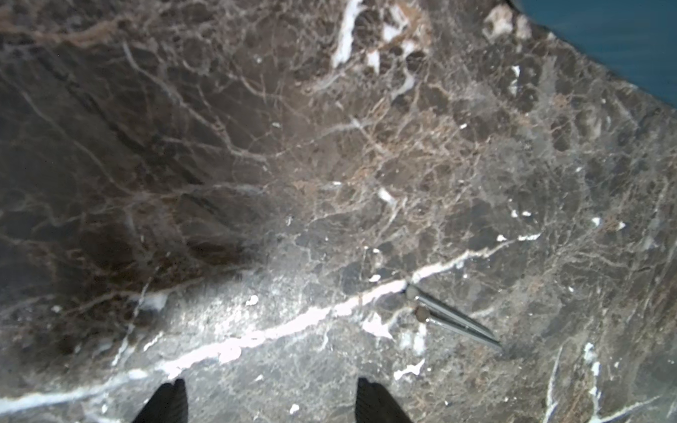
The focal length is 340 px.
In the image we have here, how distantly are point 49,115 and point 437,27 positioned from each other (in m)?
0.134

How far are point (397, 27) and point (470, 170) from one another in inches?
2.72

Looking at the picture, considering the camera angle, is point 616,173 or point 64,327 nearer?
point 64,327

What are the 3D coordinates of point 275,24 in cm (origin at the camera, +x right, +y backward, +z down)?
(-2.0, -10.3, -5.5)

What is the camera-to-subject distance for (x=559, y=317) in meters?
0.234

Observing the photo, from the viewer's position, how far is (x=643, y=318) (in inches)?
11.63

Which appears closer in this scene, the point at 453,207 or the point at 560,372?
the point at 453,207

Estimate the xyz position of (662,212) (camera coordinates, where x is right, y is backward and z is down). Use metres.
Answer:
(0.208, -0.269, 0.000)

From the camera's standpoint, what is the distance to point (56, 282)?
0.084 metres

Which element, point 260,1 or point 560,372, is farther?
point 560,372

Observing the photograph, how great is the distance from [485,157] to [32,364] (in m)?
0.187

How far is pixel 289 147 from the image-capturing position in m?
0.115

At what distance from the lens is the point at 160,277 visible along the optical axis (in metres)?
0.100

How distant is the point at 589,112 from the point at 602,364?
0.177 metres

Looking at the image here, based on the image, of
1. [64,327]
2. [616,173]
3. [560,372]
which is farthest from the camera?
[560,372]

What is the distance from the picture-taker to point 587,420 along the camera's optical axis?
29.1 cm

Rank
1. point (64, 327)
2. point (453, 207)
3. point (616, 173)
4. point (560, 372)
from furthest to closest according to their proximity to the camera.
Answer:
point (560, 372) > point (616, 173) > point (453, 207) > point (64, 327)

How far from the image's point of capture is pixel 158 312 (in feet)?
0.336

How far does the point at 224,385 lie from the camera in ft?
0.398

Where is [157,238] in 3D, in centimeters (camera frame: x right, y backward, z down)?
(-5.7, -9.7, 0.8)

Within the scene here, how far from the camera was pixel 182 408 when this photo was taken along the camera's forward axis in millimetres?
87

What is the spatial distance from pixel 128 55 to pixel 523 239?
7.68 inches
